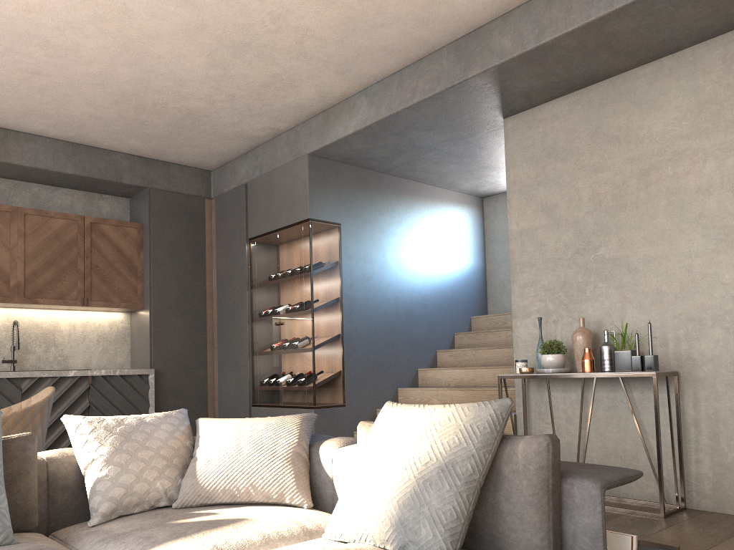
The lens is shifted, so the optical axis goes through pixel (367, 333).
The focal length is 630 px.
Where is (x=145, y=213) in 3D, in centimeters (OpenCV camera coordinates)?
(-222, -119, 632)

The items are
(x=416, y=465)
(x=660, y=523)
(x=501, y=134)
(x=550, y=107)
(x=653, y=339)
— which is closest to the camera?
(x=416, y=465)

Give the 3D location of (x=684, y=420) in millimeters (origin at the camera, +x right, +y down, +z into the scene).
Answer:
(1895, 525, 3781)

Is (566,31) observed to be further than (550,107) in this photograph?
No

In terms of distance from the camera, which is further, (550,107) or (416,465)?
(550,107)

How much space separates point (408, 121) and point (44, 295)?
358 centimetres

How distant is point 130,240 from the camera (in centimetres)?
626

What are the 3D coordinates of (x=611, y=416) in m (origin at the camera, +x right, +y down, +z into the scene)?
(1.59, 0.54, 4.13)

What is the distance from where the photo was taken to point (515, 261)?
4715mm

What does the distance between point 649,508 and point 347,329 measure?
2.83 meters

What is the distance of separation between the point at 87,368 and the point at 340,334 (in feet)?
8.64

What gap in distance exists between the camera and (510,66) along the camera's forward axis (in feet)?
13.0

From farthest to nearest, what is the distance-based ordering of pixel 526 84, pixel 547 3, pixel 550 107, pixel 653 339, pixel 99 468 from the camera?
1. pixel 550 107
2. pixel 526 84
3. pixel 653 339
4. pixel 547 3
5. pixel 99 468

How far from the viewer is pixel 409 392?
587 centimetres

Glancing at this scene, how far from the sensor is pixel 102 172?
19.7 ft

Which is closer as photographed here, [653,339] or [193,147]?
[653,339]

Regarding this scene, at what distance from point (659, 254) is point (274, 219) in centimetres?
332

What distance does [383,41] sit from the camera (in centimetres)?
421

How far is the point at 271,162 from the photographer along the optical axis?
5882 millimetres

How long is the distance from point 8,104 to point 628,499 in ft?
17.7

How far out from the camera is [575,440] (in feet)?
14.2

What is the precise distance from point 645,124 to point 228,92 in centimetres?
302

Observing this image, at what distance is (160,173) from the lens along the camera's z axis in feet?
20.9
